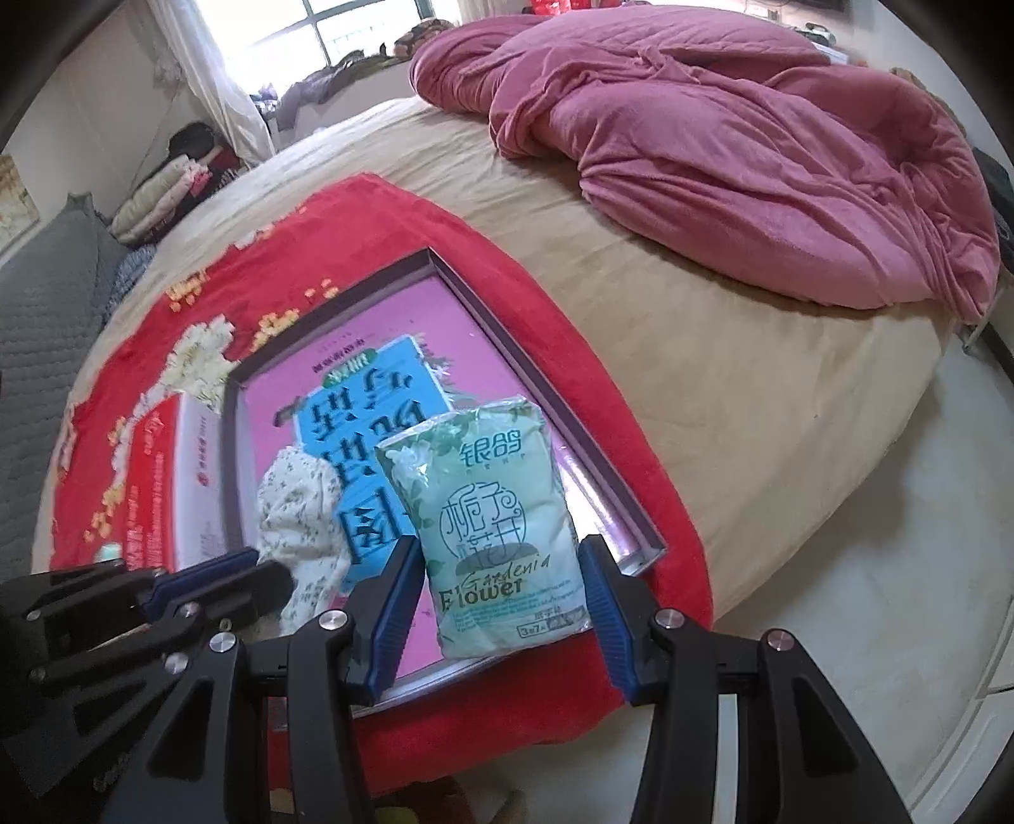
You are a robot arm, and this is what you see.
### For a two-finger grasp, how wide is the green packet? Reply in plain English.
Around 43 mm across.

### What's the depth to the green packet? Reply in plain English.
The green packet sits about 108 mm away.

